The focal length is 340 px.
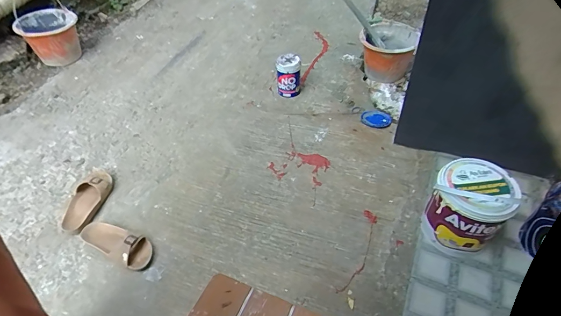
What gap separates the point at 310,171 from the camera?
1.193 m

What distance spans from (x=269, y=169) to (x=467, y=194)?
2.057 ft

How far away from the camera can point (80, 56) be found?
182.5 centimetres

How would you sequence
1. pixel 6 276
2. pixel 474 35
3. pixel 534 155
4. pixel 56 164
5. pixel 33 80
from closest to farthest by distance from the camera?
1. pixel 6 276
2. pixel 474 35
3. pixel 534 155
4. pixel 56 164
5. pixel 33 80

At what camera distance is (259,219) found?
1.060 metres

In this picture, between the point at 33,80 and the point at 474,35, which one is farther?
the point at 33,80

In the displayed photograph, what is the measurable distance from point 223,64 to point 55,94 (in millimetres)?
784

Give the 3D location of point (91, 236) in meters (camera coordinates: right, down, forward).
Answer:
(-0.563, 0.234, 1.017)

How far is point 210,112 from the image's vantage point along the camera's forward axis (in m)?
1.479

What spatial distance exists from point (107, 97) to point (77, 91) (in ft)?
0.531

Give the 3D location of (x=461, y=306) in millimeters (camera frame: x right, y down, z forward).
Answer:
(441, 361, 832)

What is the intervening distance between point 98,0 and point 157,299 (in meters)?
1.985

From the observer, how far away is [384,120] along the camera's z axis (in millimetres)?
1417

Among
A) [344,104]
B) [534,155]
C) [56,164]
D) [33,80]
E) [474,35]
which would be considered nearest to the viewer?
[474,35]

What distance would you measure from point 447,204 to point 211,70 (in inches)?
51.98

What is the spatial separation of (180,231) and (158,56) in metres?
1.126

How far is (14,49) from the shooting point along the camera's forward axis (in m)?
1.687

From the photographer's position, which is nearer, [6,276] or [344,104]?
[6,276]

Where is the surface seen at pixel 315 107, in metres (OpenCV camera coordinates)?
(0.150, -0.215, 1.462)

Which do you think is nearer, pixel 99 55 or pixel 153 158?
pixel 153 158

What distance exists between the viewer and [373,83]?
1.698m

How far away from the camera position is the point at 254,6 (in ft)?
7.447

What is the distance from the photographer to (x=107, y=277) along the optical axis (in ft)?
3.088
